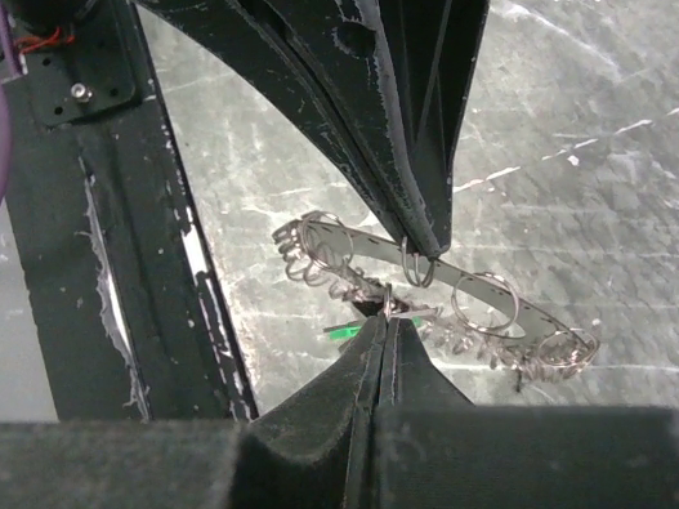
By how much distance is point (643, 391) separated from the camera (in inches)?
13.01

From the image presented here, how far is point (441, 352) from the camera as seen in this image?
35.5 centimetres

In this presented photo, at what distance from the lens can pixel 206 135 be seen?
0.411m

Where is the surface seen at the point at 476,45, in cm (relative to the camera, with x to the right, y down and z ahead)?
(4.0, -6.0, 15.8)

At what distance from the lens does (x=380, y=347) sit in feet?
0.387

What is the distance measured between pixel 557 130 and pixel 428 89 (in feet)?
0.870

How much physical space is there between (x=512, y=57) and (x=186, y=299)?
11.12 inches

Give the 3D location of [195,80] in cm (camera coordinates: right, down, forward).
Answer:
(-10.3, -12.6, 42.2)

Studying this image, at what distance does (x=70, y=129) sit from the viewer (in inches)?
16.63

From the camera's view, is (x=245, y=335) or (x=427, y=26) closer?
(x=427, y=26)

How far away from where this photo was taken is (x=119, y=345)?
383 mm

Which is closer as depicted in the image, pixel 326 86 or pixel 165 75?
pixel 326 86

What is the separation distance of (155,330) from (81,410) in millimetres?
66

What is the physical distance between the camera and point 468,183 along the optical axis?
1.230ft

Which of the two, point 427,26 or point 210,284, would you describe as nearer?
point 427,26

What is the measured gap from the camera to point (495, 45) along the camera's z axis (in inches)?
15.49

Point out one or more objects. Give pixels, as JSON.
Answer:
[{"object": "keyring", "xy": [461, 300]}]

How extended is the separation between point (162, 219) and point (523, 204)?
0.808ft
